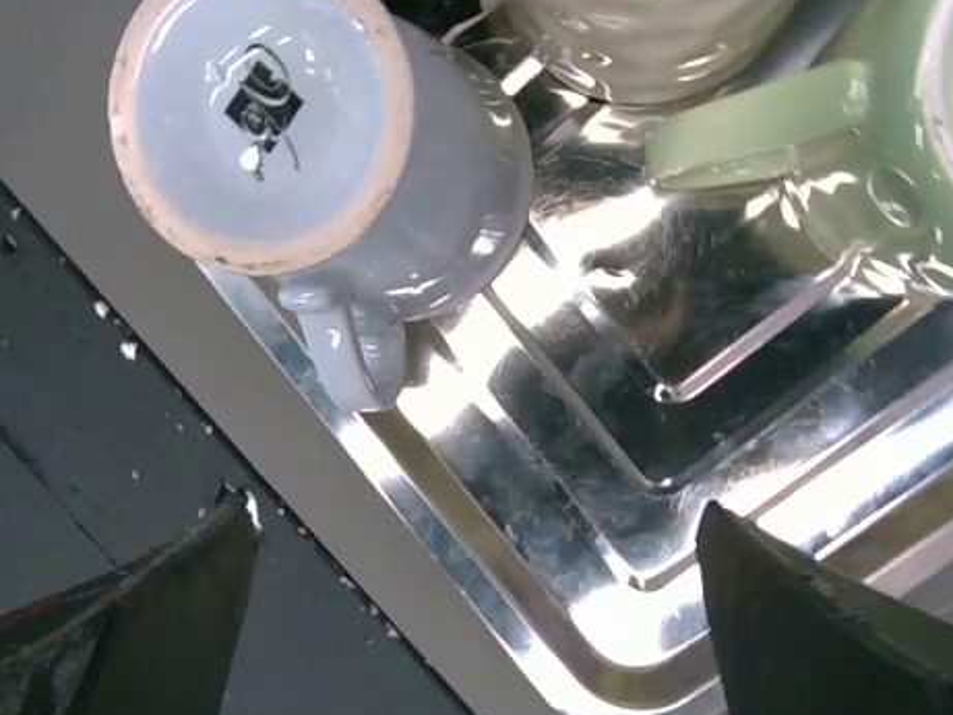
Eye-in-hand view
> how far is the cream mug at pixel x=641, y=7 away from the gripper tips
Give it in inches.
4.5 inches
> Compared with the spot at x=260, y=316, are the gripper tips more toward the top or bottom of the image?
bottom
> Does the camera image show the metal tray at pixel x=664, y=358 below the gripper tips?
no
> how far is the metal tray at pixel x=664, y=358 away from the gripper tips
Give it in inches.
4.8 inches
